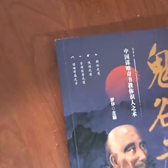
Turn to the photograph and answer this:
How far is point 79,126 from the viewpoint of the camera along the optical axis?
20.6 cm

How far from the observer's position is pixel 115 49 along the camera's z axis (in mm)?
211

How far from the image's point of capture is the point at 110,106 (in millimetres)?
206

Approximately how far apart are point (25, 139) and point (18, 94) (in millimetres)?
45

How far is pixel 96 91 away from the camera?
0.682 feet

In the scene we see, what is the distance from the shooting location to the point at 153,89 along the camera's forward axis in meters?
0.209

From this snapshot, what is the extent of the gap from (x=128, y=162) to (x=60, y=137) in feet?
0.258

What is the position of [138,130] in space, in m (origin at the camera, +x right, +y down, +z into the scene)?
(0.059, 0.047, 0.205)

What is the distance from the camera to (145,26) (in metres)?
0.237

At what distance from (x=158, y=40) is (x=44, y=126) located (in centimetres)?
15.1

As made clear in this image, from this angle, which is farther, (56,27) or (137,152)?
(56,27)

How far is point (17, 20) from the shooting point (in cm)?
22.8

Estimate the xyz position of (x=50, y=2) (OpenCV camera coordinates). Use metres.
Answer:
(-0.036, -0.084, 0.232)

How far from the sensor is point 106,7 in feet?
0.774

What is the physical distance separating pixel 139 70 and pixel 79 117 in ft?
0.260

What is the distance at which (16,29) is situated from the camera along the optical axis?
0.228 m

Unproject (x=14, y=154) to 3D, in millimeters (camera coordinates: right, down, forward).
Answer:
(-71, 70, 215)

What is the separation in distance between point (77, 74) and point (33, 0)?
0.305 feet
